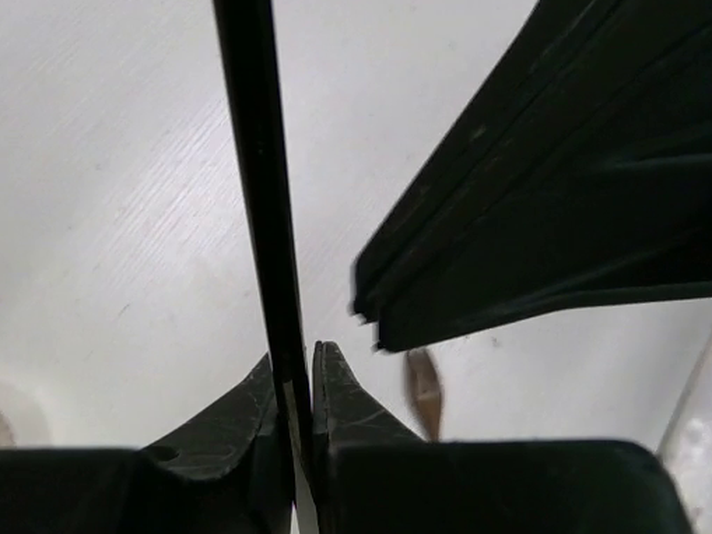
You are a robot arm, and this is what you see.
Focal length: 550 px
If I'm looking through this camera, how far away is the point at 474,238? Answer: ~3 in
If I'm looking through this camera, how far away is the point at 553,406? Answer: ~18 in
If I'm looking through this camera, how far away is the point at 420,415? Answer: ~16 in
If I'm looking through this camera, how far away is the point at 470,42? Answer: ~19 in
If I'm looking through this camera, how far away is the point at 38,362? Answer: ~13 in
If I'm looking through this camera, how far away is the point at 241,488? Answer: ~2 in
